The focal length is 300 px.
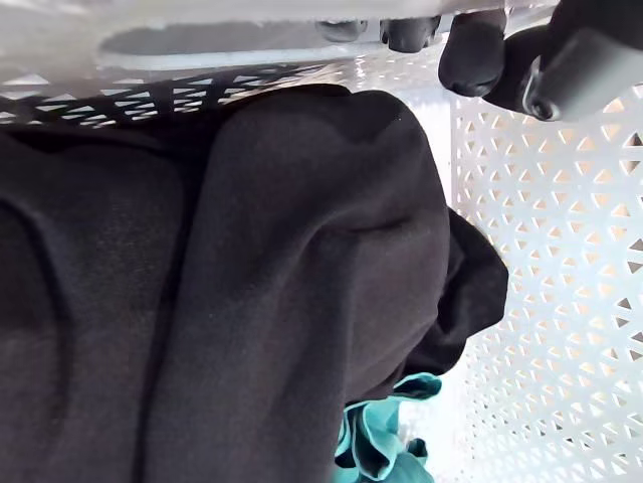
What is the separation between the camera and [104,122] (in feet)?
0.277

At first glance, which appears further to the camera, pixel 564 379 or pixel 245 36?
pixel 564 379

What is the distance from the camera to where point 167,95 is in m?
0.077

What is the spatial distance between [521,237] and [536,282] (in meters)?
0.027

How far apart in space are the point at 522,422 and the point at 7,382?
281 millimetres

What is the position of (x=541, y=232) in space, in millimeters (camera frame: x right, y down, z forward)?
(117, -9, 169)

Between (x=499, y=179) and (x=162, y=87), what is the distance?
0.610ft

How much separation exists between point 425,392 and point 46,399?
194mm

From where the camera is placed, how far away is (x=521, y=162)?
0.580ft

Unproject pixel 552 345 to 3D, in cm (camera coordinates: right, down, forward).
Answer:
(13.5, 5.8, 18.4)

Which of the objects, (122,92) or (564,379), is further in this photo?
(564,379)

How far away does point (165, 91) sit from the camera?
0.240 ft

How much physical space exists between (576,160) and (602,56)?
0.422 ft

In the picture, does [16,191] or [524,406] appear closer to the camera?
[16,191]

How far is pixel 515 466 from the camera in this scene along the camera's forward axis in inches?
9.52

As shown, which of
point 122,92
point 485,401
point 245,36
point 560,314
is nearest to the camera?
point 245,36

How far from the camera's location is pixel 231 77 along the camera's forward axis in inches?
2.96

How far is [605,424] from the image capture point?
173 mm

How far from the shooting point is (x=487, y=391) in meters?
0.245

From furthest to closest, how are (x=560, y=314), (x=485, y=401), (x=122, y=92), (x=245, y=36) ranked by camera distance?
(x=485, y=401)
(x=560, y=314)
(x=122, y=92)
(x=245, y=36)

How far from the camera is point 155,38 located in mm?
40

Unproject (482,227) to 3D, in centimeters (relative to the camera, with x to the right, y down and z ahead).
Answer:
(9.9, -1.4, 19.6)

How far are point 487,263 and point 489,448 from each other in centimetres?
18.6
